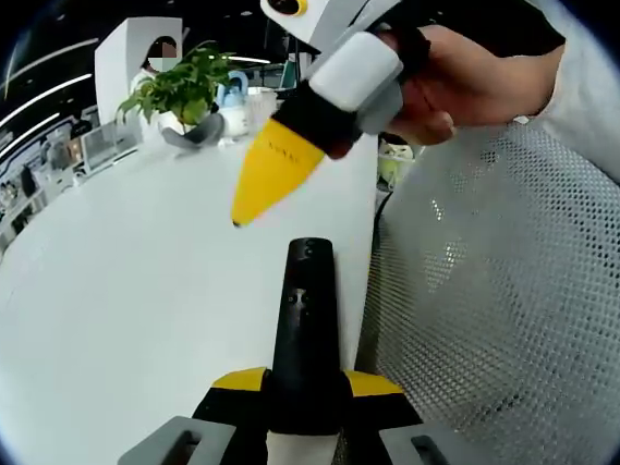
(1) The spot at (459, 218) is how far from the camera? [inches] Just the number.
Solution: 5.2
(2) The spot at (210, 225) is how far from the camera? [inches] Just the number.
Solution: 9.4
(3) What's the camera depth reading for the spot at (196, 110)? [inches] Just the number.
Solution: 20.4
